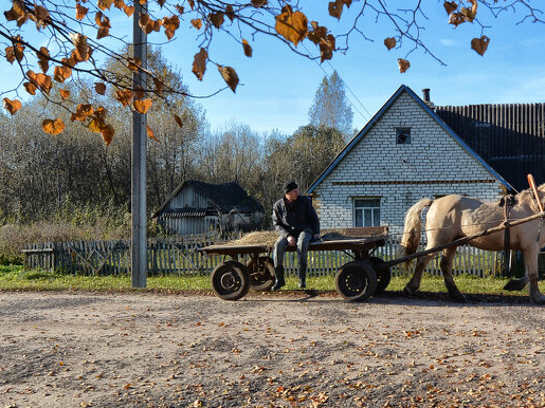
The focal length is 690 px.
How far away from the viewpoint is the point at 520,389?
18.7 ft

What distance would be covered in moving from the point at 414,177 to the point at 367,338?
61.4 ft

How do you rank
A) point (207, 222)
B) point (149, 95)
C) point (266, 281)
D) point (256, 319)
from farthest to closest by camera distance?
1. point (207, 222)
2. point (266, 281)
3. point (256, 319)
4. point (149, 95)

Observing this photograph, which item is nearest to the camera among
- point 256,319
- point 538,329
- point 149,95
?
point 149,95

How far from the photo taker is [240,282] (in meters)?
12.7

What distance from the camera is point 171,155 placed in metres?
48.3

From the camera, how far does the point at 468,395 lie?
5651 mm

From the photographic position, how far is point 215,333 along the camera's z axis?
30.0 ft

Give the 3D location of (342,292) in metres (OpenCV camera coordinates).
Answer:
(1.23, 1.54, 11.91)

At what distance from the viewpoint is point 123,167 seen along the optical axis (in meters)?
44.8

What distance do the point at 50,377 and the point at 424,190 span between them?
20554 millimetres

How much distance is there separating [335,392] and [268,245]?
236 inches

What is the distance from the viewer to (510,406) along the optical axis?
526 centimetres

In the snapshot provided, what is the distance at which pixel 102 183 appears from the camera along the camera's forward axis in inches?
1738

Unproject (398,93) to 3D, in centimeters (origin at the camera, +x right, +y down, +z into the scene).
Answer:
(492, -427, 2662)

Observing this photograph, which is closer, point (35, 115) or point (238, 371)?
point (238, 371)

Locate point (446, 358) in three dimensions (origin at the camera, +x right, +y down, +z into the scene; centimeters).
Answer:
(183, 164, 700)

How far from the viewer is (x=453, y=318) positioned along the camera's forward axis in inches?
378

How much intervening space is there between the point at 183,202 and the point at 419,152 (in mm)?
18463

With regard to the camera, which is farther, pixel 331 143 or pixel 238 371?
pixel 331 143

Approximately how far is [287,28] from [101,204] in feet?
116

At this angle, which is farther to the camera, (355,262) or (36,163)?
(36,163)

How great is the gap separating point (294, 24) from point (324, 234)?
8.49 meters
